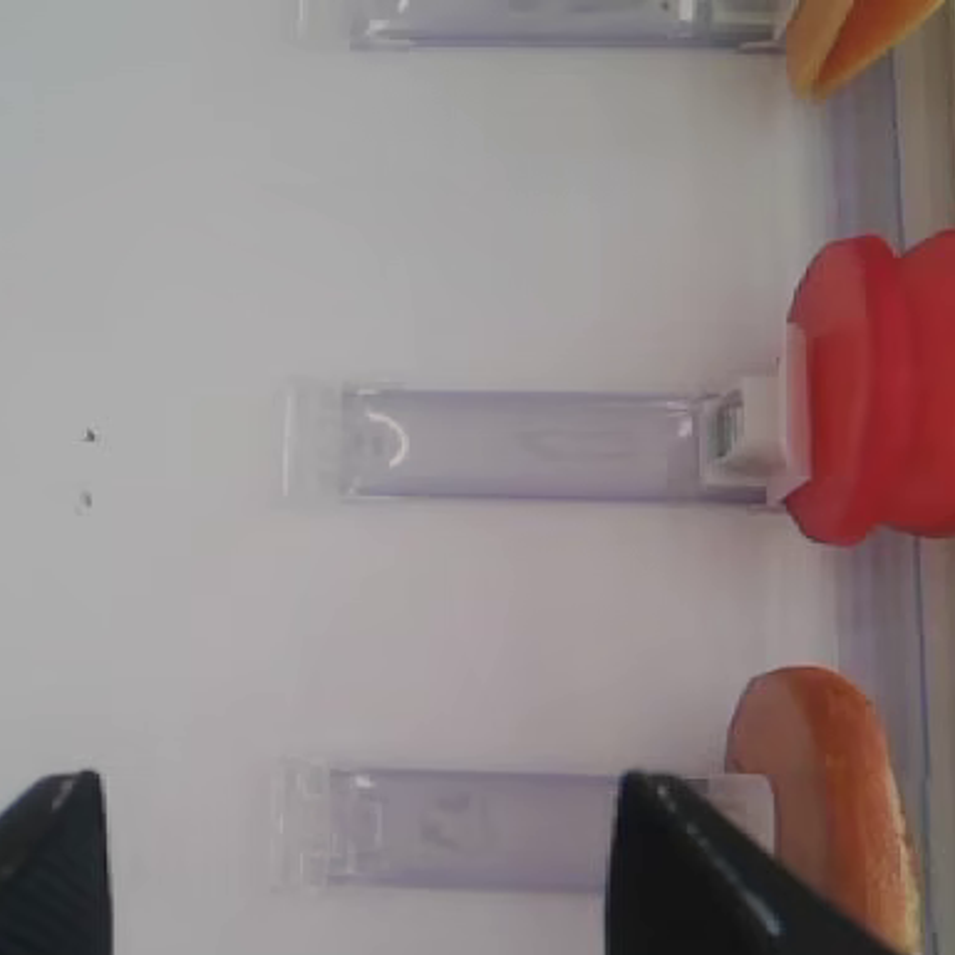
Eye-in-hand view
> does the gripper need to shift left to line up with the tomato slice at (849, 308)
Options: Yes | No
No
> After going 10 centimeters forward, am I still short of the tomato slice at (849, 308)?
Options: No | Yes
Yes
